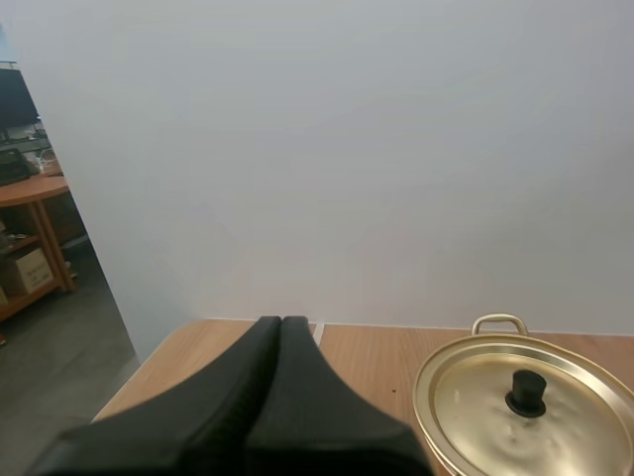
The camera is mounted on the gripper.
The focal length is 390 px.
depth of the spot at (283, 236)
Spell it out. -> Fifty-one centimetres
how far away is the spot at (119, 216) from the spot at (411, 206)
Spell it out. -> Forty centimetres
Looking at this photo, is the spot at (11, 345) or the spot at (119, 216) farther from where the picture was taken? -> The spot at (11, 345)
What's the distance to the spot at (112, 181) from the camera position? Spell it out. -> Fifty-two centimetres
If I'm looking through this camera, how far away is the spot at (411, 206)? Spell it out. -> Forty-six centimetres
